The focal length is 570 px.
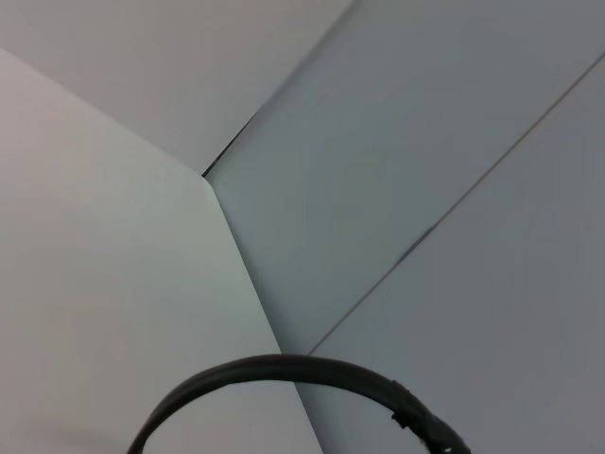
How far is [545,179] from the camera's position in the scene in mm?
485

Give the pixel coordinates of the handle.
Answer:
(284, 366)

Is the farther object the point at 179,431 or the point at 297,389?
the point at 297,389

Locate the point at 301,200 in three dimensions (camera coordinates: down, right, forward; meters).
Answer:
(-0.033, -0.010, 0.702)

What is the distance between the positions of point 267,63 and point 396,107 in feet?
0.760

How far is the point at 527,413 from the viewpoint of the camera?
0.414 meters

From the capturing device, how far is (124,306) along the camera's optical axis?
459 mm

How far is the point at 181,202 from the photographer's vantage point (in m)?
0.730

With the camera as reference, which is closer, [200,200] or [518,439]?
[518,439]

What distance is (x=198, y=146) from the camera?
2.750 feet

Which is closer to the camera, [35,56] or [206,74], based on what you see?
[35,56]

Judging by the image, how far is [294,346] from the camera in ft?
2.000

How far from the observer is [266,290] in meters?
0.680

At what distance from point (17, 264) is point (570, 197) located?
42.1cm

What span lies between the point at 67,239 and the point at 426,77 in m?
0.410

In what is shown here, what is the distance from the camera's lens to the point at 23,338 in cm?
35.5

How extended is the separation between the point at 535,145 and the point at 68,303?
1.321ft

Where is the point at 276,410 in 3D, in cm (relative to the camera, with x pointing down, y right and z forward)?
(16.0, -2.9, 50.6)
